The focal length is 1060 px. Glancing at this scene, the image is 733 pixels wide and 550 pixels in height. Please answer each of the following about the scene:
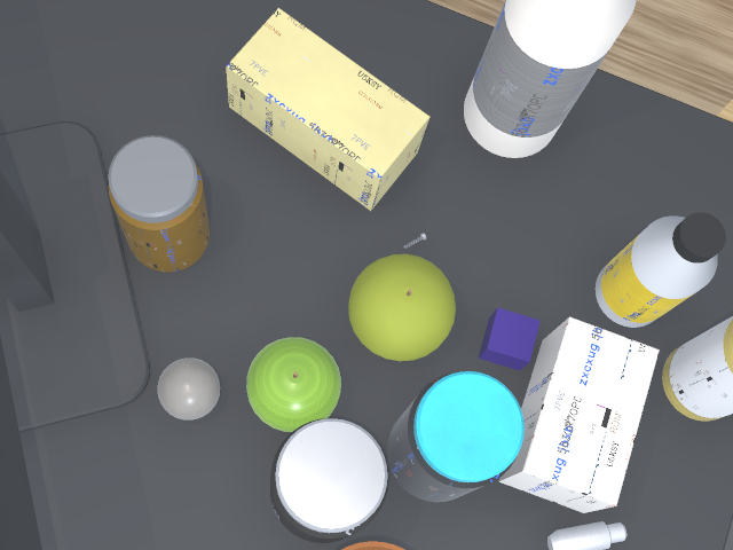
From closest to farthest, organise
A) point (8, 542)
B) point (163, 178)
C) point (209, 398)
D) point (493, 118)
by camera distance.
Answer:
point (8, 542)
point (163, 178)
point (209, 398)
point (493, 118)

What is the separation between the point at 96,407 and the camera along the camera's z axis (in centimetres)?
73.4

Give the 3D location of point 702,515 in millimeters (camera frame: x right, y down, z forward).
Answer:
(242, 172, 762)

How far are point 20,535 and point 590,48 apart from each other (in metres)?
0.442

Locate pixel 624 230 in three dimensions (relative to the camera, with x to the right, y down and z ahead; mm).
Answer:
(199, -34, 818)

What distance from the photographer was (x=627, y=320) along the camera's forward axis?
2.565 feet

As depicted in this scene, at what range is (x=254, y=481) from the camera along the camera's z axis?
29.12 inches

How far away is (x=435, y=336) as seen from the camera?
725mm

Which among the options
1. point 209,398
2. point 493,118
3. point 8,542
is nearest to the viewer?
point 8,542

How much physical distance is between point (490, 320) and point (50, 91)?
0.375 m

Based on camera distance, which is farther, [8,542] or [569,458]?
[569,458]

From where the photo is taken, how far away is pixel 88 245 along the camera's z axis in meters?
0.766

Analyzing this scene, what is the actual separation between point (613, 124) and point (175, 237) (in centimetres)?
36.5

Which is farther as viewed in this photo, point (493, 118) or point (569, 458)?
point (493, 118)

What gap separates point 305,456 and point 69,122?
0.327 metres

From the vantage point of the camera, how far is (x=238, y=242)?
78.7 centimetres

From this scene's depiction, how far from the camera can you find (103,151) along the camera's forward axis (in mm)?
797

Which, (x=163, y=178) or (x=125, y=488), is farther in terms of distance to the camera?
(x=125, y=488)

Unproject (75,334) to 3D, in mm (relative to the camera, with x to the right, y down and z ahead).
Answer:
(-205, 42, 747)

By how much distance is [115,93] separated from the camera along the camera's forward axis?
31.93 inches

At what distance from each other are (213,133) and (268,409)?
0.751 feet

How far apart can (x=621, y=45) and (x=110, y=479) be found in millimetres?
838

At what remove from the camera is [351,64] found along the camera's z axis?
29.90 inches
